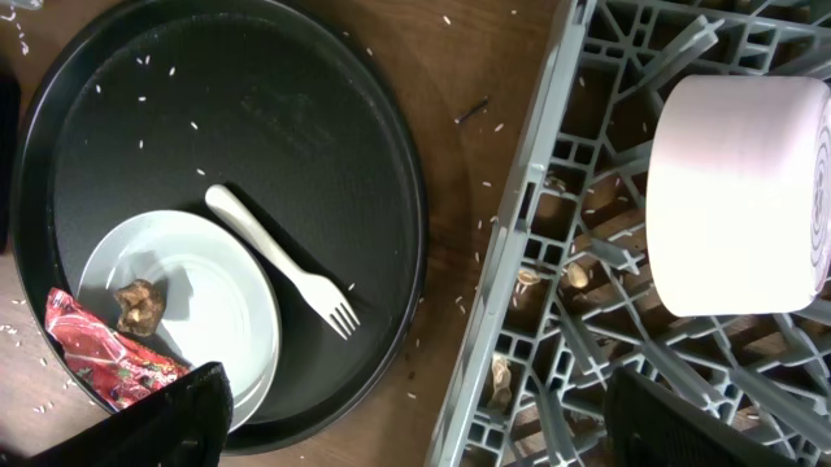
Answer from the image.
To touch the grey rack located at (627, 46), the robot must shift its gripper 13 cm to the right, 7 cm up and 21 cm forward.
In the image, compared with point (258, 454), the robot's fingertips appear higher.
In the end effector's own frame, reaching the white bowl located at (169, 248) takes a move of 20 cm to the left, 8 cm down and 24 cm forward.
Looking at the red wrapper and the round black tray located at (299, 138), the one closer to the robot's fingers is the round black tray.
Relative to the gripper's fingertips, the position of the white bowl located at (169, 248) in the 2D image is higher.
